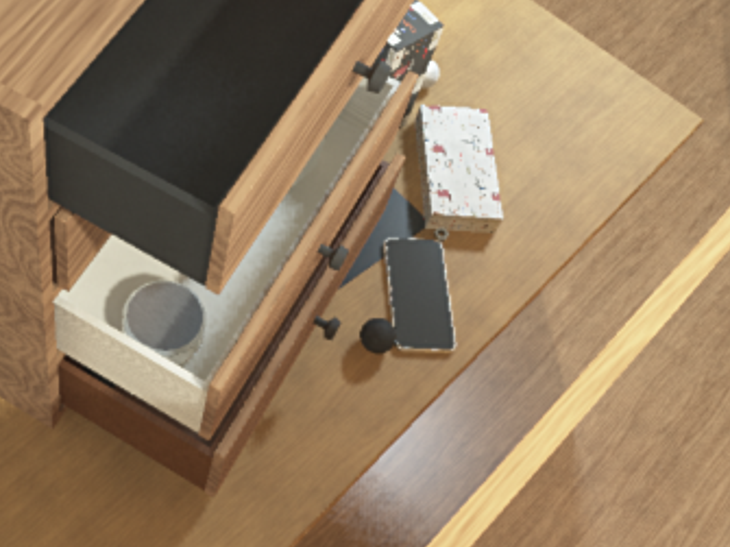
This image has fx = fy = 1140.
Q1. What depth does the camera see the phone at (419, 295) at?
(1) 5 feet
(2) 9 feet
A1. (1)

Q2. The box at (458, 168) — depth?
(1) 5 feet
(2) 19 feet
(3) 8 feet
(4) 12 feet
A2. (1)

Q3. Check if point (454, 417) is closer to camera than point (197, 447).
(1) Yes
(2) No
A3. (2)

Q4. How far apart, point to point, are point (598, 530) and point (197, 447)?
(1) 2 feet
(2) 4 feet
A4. (2)

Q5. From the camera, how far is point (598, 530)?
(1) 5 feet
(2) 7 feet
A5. (2)

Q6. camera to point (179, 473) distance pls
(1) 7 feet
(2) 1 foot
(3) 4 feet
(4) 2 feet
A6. (3)

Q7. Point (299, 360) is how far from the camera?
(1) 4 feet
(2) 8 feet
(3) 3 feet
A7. (1)

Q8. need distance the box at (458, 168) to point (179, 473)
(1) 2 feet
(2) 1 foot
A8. (1)

